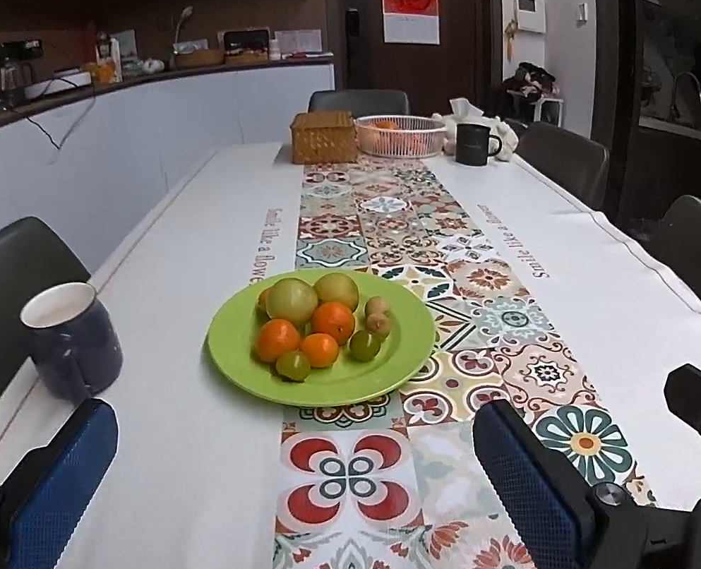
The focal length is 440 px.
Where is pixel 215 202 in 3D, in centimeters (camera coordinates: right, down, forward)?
(-25.9, -15.9, 80.3)

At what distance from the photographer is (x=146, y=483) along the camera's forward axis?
0.900 ft

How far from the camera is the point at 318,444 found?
32.0 cm

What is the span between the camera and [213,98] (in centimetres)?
188.1

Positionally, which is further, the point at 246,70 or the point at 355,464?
the point at 246,70

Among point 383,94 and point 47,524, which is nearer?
point 47,524

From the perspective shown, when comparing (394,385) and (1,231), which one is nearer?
(394,385)

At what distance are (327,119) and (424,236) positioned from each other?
56.9 cm

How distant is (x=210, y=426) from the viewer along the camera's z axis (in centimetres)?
33.0

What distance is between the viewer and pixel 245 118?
6.392 feet

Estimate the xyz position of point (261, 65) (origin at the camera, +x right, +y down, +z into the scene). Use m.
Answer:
(-0.398, -1.043, 1.845)

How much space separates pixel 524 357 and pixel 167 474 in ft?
1.114

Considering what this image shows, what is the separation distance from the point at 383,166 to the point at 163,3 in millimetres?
1827

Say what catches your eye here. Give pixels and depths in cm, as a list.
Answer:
- blue mug [74, 343]: 31.3 cm
- green plate [370, 385]: 35.1 cm
- patterned runner [357, 561]: 23.3 cm
- fruit [315, 326]: 40.2 cm

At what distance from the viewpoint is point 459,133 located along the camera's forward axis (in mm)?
1019

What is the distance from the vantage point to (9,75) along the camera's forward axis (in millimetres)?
1099

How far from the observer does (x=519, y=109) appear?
212.5 centimetres

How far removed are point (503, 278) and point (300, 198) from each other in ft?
1.400
